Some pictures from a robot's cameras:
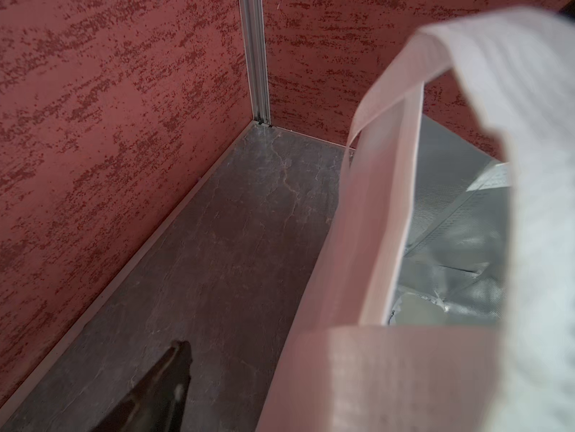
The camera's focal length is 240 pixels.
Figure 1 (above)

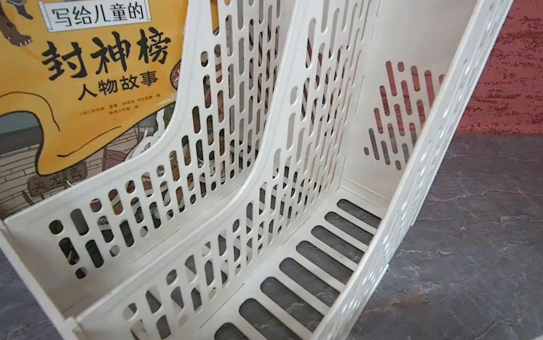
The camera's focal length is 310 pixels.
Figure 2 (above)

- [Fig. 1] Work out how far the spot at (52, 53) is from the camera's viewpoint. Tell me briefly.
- About 22.7 cm.
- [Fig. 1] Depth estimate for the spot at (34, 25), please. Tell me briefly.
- 20.9 cm from the camera.
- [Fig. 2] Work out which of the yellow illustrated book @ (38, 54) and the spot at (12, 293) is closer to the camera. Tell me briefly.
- the yellow illustrated book @ (38, 54)
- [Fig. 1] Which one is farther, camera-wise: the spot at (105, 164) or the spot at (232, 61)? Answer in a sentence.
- The spot at (232, 61) is the more distant one.
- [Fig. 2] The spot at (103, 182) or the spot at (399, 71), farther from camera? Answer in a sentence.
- That's the spot at (399, 71).
